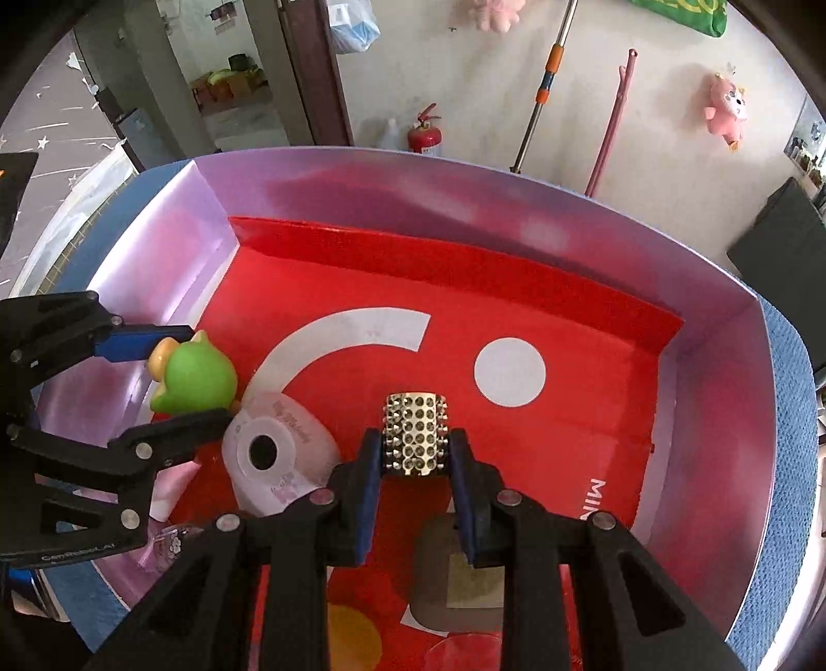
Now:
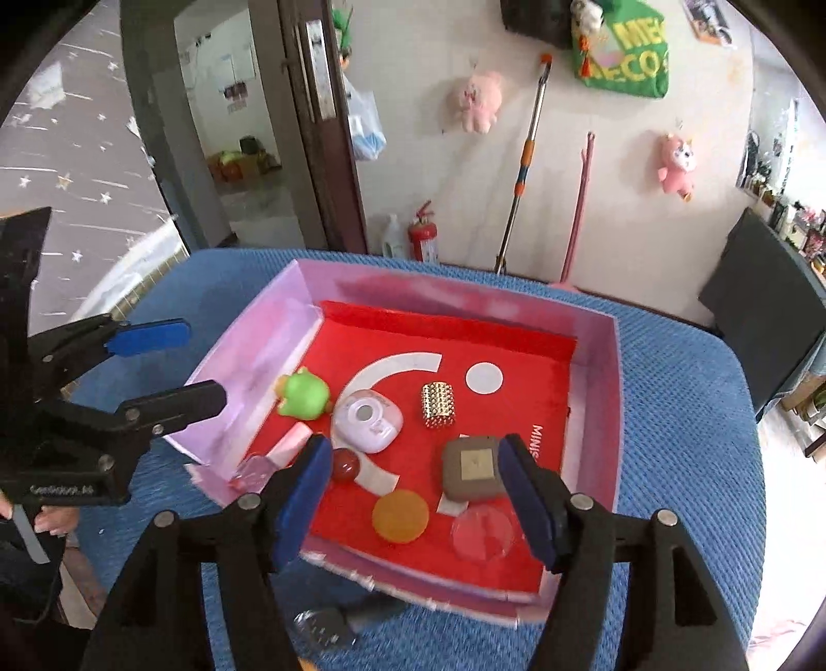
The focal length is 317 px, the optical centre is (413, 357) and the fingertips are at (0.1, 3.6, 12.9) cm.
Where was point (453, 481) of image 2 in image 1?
[429, 599]
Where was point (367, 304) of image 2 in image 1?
[310, 218]
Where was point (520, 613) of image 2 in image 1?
out of view
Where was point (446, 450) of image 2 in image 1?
[424, 533]
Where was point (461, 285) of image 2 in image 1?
[473, 180]
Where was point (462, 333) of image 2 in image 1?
[470, 274]
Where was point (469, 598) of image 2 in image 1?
out of view
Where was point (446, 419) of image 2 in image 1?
[429, 464]
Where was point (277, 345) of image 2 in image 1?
[167, 291]
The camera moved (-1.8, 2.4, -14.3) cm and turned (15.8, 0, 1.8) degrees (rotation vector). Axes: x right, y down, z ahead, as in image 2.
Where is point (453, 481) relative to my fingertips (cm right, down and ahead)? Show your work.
In image 1: (429, 599)
Lens distortion: too large to triangulate
Estimated depth ≈ 20.4 cm
Right of the camera ≈ 2.7 cm
Down from the camera ≈ 8.5 cm
Offset = (right, down, depth) - fingertips = (2.7, 8.5, 20.4) - (0.1, 3.6, 12.9) = (2.6, 4.9, 7.5) cm
Between the fingers? no
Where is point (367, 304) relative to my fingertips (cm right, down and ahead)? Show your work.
In image 1: (310, 218)
Lens distortion: too large to triangulate
Estimated depth ≈ 31.6 cm
Right of the camera ≈ -4.7 cm
Down from the camera ≈ -5.4 cm
Offset = (right, down, depth) - fingertips = (-4.7, -5.4, 31.6) - (0.1, 3.6, 12.9) = (-4.8, -9.0, 18.7) cm
Between the fingers? no
